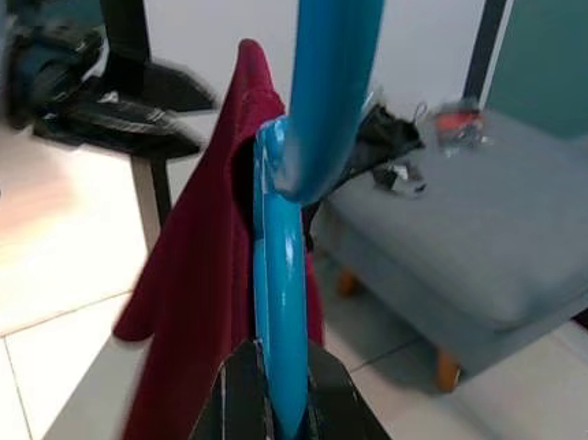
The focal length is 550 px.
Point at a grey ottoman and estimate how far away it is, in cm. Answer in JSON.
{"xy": [529, 226], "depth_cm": 94.4}
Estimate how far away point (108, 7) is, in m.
0.932
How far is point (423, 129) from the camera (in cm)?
119.7
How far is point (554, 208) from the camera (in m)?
0.978
